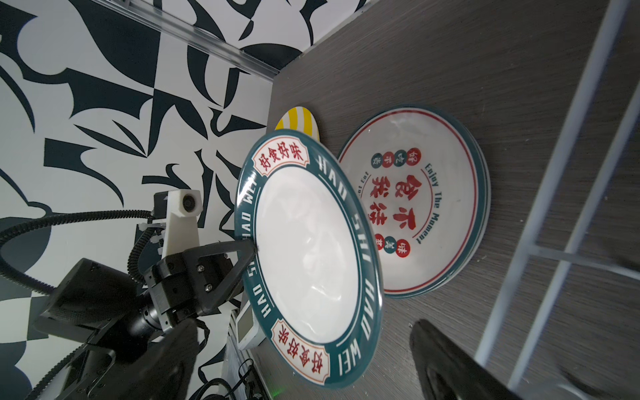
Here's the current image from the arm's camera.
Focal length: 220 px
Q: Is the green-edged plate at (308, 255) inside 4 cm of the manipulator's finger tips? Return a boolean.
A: False
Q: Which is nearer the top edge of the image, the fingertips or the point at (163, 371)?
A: The fingertips
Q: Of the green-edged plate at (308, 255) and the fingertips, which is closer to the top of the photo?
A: The green-edged plate at (308, 255)
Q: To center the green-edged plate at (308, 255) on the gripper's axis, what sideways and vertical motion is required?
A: Left by 0.6 cm; down by 3.1 cm
